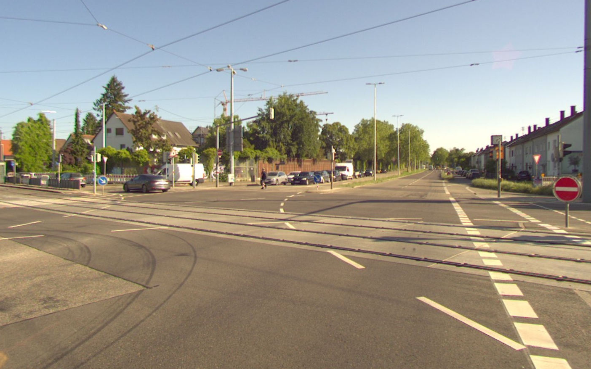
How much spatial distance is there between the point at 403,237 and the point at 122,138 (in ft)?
233

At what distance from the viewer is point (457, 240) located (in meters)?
8.75

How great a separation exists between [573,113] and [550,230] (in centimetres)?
5973

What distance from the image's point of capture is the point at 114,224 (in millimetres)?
12715

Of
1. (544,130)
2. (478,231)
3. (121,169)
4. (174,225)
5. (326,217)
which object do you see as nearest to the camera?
(478,231)

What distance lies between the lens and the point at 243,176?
57.6m

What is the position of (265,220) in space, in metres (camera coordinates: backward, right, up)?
(-13.39, -0.95, -1.10)

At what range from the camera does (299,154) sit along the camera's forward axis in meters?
71.5

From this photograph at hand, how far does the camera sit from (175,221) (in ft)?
43.9

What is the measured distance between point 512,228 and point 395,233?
3037mm

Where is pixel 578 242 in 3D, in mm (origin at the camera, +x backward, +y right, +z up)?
(-8226, 5491, -1087)

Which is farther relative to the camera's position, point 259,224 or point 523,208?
point 523,208

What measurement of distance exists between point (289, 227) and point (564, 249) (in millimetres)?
6309

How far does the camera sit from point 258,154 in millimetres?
59778

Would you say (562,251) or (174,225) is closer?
(562,251)

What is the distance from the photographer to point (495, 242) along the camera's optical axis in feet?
27.9

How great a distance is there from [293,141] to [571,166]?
40.8 metres

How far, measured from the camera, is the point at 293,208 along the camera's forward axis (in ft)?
58.0

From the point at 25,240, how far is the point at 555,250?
36.5ft

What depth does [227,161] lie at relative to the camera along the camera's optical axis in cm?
5432

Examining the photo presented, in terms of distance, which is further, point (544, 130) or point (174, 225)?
point (544, 130)

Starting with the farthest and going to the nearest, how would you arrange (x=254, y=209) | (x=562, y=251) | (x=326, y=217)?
1. (x=254, y=209)
2. (x=326, y=217)
3. (x=562, y=251)

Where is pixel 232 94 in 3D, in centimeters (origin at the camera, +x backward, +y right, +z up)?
(-4448, -669, 934)
